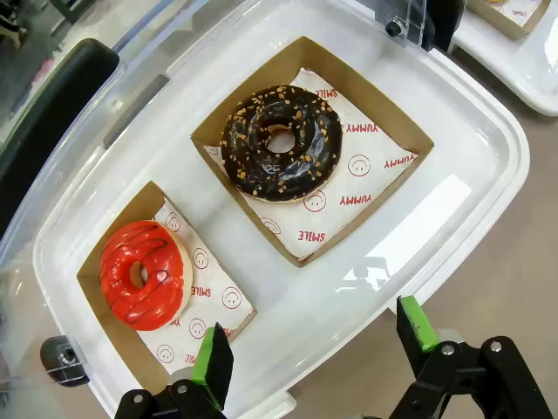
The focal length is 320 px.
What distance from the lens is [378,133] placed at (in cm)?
23.8

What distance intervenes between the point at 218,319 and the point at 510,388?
21.6cm

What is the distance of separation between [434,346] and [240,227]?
18.8 cm

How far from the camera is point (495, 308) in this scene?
20.6 centimetres

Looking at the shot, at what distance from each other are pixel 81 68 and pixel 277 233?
192mm

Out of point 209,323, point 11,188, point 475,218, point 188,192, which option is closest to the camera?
point 11,188

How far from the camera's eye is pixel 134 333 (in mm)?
260

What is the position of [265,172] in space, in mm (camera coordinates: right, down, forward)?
(-9, -30, 226)

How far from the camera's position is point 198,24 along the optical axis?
271 mm

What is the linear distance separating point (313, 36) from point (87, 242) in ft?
1.01

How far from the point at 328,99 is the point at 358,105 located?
0.03 m

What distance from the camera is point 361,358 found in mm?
226

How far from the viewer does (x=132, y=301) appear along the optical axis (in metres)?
0.24

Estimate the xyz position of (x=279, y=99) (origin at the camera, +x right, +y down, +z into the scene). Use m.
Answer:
(0.001, -0.084, 0.225)

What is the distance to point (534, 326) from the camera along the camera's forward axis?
194mm

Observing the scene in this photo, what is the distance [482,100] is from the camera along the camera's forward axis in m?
0.21

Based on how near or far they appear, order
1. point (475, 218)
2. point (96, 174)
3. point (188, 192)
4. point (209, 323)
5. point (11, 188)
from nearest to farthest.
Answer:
1. point (11, 188)
2. point (475, 218)
3. point (209, 323)
4. point (188, 192)
5. point (96, 174)

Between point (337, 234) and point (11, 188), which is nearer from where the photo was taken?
point (11, 188)

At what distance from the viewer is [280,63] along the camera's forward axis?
0.790ft

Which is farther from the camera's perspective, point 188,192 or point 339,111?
point 188,192

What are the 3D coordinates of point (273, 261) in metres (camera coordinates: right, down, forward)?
(-0.003, 0.037, 0.245)

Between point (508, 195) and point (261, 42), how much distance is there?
0.26 metres

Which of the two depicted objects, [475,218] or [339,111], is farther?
[339,111]
